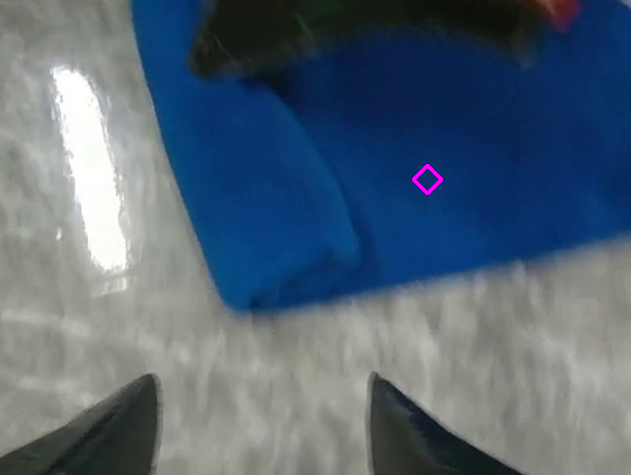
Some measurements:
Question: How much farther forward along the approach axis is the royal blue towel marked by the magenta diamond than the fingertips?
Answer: approximately 5.1 inches

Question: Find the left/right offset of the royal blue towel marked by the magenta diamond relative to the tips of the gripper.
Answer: right by 2.6 inches

